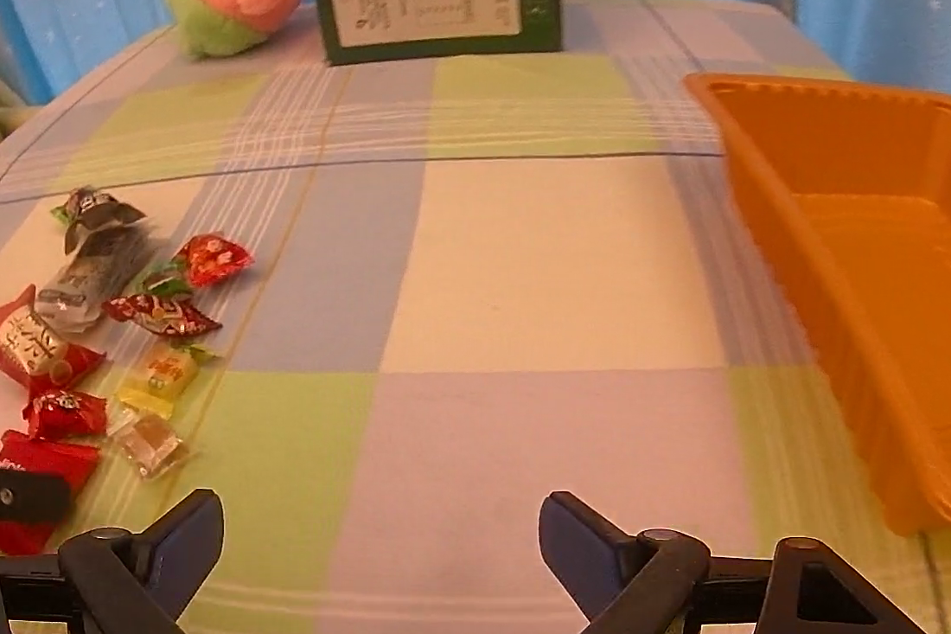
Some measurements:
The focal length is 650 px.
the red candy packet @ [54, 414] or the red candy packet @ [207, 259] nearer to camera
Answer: red candy packet @ [54, 414]
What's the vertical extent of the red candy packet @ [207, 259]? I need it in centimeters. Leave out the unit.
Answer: 1.9
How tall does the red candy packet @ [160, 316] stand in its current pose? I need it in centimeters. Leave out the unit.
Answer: 3.0
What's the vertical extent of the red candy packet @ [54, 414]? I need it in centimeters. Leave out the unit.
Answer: 2.1
